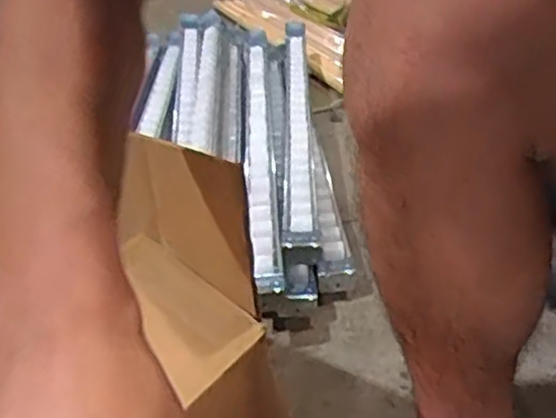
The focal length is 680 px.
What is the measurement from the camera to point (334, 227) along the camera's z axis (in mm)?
862

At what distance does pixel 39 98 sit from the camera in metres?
0.31

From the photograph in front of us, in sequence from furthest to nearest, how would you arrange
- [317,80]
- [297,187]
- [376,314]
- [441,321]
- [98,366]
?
[317,80] > [297,187] > [376,314] > [441,321] > [98,366]

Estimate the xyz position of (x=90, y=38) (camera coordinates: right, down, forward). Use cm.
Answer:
(-8.6, -7.9, 32.6)

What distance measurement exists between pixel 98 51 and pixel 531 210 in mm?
223

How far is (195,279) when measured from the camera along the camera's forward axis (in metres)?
0.54

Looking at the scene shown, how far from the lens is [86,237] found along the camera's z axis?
26.2 cm

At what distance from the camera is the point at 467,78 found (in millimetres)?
260

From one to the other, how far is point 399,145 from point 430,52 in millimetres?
46

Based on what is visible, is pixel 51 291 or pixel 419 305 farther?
pixel 419 305

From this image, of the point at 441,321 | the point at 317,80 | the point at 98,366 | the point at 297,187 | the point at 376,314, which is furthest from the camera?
the point at 317,80

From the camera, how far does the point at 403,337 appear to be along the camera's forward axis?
1.350 ft

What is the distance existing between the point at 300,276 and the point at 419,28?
55.3 centimetres

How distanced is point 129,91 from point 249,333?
0.23 meters

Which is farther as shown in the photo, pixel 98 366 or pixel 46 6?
pixel 46 6

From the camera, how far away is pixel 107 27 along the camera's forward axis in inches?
13.32

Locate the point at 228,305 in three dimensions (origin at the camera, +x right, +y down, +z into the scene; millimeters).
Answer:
(-39, 76, 545)

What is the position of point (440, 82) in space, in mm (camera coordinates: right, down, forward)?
(63, -49, 263)

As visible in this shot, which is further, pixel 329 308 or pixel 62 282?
pixel 329 308

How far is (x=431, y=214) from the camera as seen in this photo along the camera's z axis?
1.052 feet

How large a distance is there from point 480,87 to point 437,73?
0.02 meters

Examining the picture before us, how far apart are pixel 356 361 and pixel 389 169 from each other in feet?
1.45

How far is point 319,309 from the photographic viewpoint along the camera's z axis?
78.5 cm
